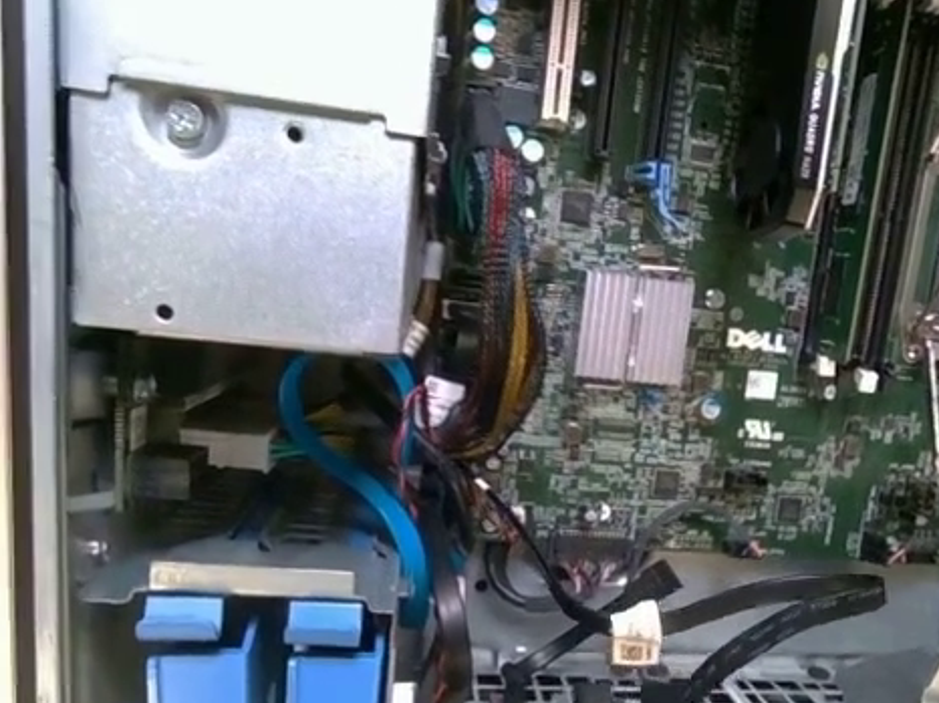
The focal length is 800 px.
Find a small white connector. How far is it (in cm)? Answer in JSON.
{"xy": [635, 629], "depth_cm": 22.4}
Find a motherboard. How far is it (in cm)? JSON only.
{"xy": [738, 156], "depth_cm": 28.8}
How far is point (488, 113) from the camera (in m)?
0.231
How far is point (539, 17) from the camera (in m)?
0.282
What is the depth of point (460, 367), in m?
0.280
